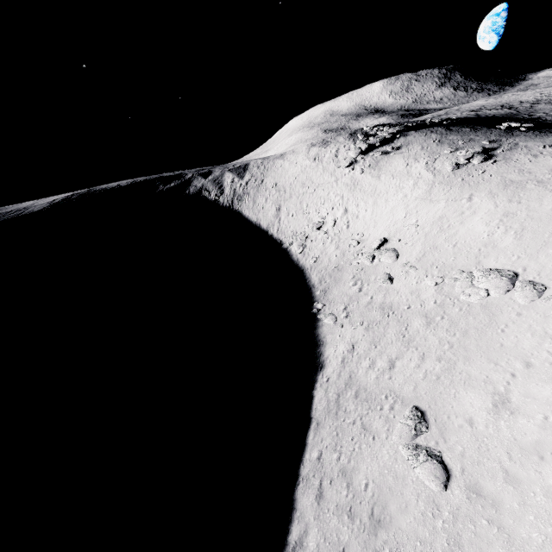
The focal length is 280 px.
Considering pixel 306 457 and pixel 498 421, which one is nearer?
pixel 498 421

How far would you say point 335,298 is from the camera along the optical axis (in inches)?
917

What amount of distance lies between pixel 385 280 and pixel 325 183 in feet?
65.5

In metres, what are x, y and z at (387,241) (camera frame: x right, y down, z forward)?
(10.46, -3.19, 25.84)

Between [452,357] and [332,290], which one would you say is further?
[332,290]

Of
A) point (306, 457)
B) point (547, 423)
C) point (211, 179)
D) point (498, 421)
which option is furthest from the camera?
point (211, 179)

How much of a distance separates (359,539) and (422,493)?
95.7 inches

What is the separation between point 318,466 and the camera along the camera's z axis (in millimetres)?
11188

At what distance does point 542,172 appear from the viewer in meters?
21.8

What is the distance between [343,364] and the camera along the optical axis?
54.3 feet

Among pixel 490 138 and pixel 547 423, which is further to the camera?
pixel 490 138

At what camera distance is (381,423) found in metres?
11.9

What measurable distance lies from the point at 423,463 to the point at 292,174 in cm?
3842

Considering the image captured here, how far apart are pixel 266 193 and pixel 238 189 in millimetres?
5639

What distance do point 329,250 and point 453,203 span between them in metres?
11.9

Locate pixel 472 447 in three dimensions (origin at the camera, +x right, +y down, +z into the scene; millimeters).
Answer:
(6759, 5898, 9508)

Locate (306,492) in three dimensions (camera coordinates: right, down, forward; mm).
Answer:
(1153, 8134, 10391)

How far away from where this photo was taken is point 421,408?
11.7 metres

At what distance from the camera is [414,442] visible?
34.5 ft

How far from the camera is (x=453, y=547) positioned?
7367 millimetres

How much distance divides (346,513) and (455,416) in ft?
18.0

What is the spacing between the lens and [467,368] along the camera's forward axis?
40.5ft

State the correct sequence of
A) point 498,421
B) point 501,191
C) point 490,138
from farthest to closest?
point 490,138 → point 501,191 → point 498,421
